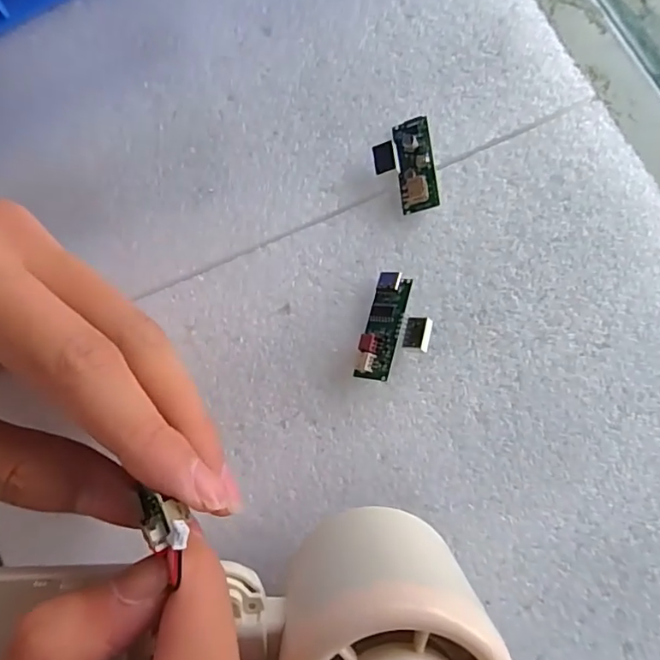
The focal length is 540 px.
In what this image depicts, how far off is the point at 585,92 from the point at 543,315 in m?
0.095

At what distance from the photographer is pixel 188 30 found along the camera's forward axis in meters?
0.223

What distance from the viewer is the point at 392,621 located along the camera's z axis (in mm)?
116

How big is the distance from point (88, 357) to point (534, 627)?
162 mm

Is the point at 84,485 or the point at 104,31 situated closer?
the point at 84,485

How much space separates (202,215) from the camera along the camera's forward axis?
206 mm

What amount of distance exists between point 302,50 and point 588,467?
0.644 feet

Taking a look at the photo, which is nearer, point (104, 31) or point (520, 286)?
point (520, 286)

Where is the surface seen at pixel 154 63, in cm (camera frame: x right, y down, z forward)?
(-7.1, -10.8, 21.8)

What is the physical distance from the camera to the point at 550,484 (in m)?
0.186

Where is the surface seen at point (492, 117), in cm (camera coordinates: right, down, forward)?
(6.5, -8.5, 21.7)

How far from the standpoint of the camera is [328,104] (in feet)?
0.714

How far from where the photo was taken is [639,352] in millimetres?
199

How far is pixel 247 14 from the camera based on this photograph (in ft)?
0.738

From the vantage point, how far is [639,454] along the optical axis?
19.1 centimetres

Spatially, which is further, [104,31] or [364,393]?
[104,31]

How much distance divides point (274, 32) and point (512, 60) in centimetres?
9.9

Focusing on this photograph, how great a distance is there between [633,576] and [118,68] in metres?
0.271

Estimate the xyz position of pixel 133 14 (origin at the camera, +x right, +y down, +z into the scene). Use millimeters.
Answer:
(-83, -132, 225)

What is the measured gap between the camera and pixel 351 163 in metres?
0.213

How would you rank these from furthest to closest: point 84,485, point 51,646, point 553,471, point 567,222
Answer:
point 567,222
point 553,471
point 84,485
point 51,646

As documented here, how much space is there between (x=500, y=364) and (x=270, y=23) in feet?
0.554

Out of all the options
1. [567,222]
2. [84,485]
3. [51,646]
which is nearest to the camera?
[51,646]
